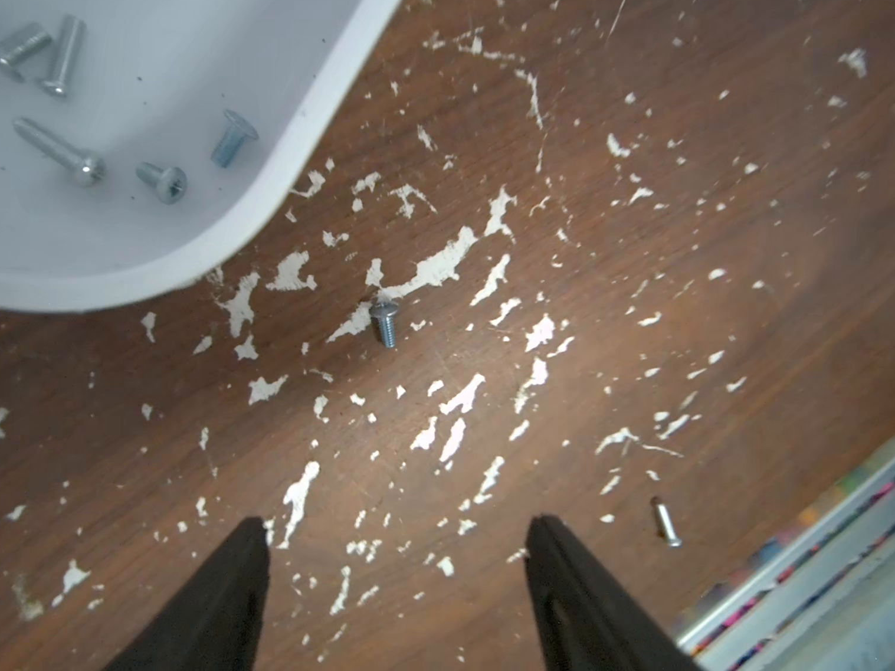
Aligning the TCP with the short round-headed screw at (166,180) requires a shift to the left.
In the pointing direction, the distance still to close between the jaws and the short round-headed screw at (166,180) is 2.5 inches.
For the jaws to point directly at the short round-headed screw at (166,180), the camera frame direction is up.
